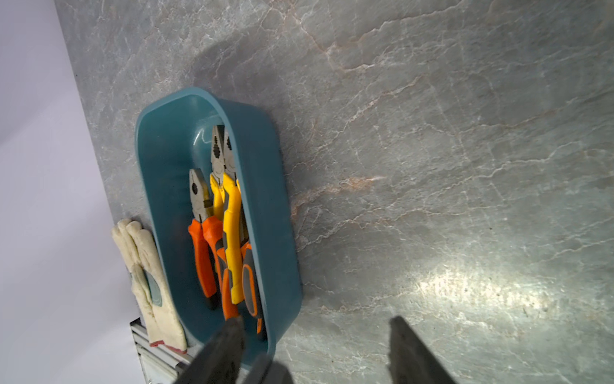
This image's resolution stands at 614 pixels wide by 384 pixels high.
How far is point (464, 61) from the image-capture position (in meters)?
0.152

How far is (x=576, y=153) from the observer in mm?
133

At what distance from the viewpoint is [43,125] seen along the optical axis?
0.500 meters

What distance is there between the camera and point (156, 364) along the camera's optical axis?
0.579 metres

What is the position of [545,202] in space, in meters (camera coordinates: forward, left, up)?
(0.145, -0.142, -0.006)

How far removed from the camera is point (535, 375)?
0.166 metres

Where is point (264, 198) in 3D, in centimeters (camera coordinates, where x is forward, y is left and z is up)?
(21.1, 3.6, -0.5)

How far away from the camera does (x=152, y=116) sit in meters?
0.250

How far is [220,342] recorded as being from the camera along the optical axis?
0.246ft

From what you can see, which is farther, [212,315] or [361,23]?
[212,315]

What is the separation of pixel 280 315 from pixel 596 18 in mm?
269

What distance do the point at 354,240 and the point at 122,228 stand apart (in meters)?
0.464

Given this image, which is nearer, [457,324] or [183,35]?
[457,324]

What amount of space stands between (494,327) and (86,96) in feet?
2.246

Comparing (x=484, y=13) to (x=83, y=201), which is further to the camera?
(x=83, y=201)

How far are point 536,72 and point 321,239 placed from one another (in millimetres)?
188

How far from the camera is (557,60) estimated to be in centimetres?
13.0

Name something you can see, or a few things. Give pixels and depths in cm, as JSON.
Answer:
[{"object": "cream work glove", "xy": [143, 263], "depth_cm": 47.0}, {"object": "dark teal storage box", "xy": [263, 168], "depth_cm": 21.3}]
